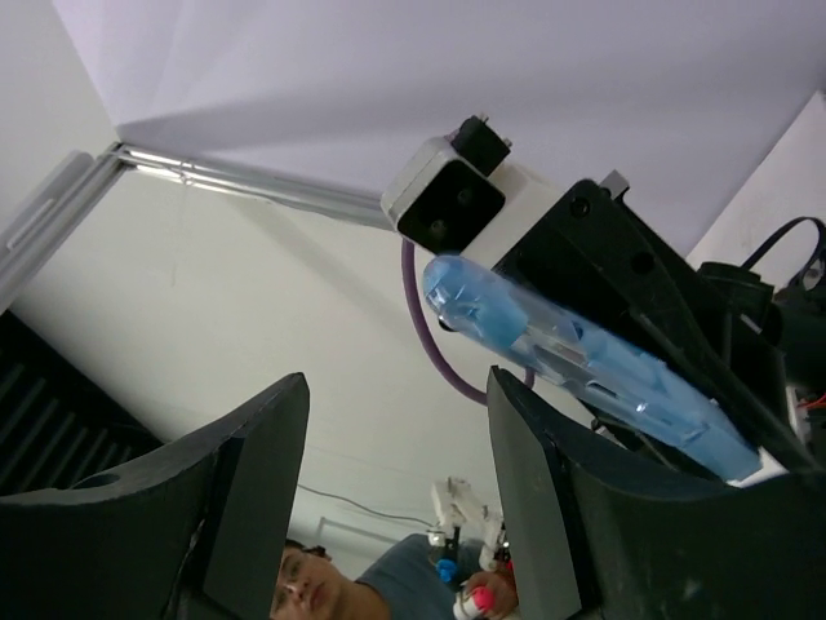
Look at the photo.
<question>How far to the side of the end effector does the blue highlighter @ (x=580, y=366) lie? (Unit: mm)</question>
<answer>right 47</answer>
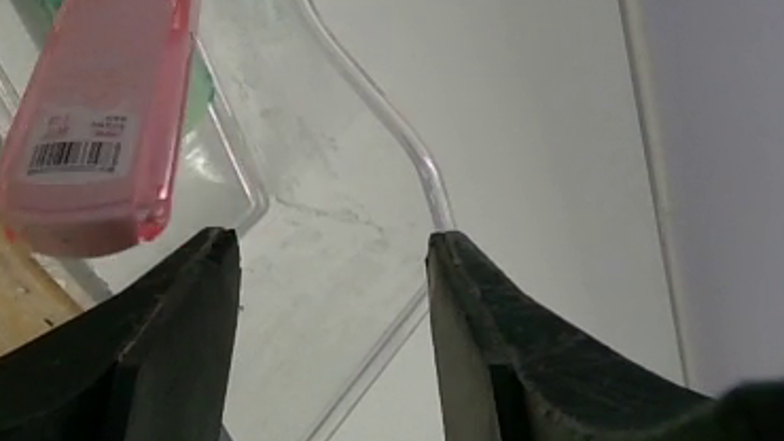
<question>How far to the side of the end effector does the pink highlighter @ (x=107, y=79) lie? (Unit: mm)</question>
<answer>left 31</answer>
